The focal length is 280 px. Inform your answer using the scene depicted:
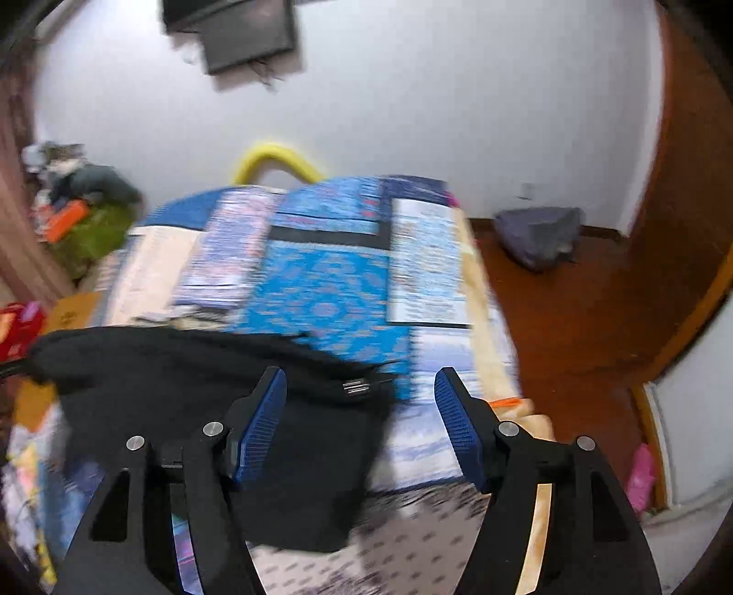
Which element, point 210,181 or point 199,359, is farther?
point 210,181

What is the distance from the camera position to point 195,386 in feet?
0.894

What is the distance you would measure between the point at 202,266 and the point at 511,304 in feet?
3.528

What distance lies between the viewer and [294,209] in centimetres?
53.3

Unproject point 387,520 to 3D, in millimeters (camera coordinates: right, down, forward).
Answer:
(25, 187, 191)

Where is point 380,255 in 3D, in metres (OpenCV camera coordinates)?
(0.039, -0.085, 0.490)

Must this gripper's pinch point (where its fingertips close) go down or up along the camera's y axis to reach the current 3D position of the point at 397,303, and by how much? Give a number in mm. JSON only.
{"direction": "up", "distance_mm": 37}

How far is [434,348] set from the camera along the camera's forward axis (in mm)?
380

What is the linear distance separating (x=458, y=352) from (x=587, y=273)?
1.291 metres

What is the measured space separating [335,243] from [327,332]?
17.9 centimetres

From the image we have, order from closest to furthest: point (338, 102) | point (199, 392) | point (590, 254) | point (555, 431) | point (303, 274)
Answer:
point (199, 392)
point (303, 274)
point (555, 431)
point (338, 102)
point (590, 254)

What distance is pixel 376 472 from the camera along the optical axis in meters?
0.242

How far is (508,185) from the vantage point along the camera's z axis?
3.878 feet

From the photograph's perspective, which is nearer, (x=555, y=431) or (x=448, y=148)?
(x=555, y=431)

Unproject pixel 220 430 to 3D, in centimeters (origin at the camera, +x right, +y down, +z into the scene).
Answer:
(-4.2, 3.9, 7.2)

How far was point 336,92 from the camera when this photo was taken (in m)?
0.927

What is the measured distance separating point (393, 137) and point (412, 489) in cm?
125.1

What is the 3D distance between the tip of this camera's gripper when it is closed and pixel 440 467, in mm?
166

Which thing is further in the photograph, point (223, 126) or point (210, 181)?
point (210, 181)

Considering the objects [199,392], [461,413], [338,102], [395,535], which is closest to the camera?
[461,413]

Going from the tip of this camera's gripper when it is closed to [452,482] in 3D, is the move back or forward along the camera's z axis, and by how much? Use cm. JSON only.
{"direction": "forward", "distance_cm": 7.8}

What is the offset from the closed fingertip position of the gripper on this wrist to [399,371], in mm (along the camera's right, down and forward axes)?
(53, 52, 230)

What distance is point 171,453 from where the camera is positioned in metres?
0.063

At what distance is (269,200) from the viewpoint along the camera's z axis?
56.7 cm

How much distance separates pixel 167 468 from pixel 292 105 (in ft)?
4.262

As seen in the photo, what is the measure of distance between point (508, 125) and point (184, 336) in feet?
4.559

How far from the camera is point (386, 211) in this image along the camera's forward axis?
1.755 feet
